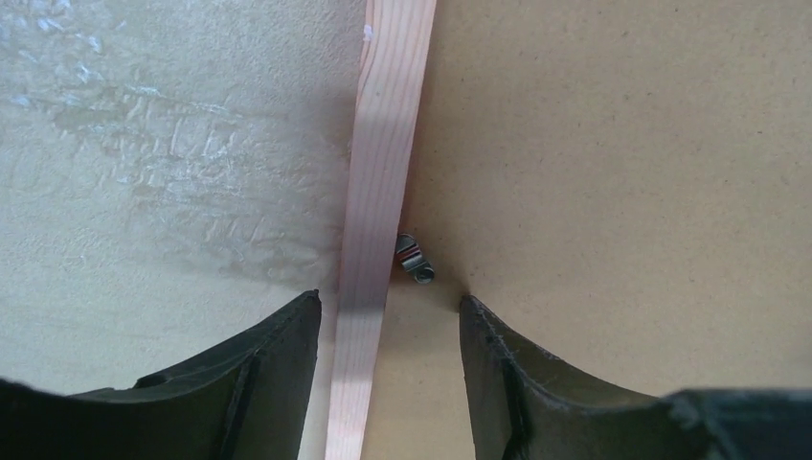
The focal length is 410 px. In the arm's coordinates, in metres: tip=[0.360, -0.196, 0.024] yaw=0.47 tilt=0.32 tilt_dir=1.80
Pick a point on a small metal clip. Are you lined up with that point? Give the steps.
Small metal clip: pixel (410, 258)
Where the gripper would land: (390, 301)
Offset right in the image: about 0.007 m
Offset up in the image: about 0.018 m
Image right, in the arm's axes = (cos(yaw), sin(yaw)) = (cos(0.47), sin(0.47)) = (0.892, 0.453)
Image up, in the arm's axes = (-sin(yaw), cos(yaw)) = (-0.453, 0.892)
Move = offset right * image right + offset up * image up = 0.007 * (0.892, 0.453) + 0.018 * (-0.453, 0.892) = (-0.002, 0.019) m
Target = tip + move = (0.360, -0.196) + (-0.002, 0.019) = (0.358, -0.177) m
Length of the move = sqrt((-0.002)^2 + 0.019^2) = 0.019 m
Lined up (within 0.02 m)? 0.019 < 0.02, so yes
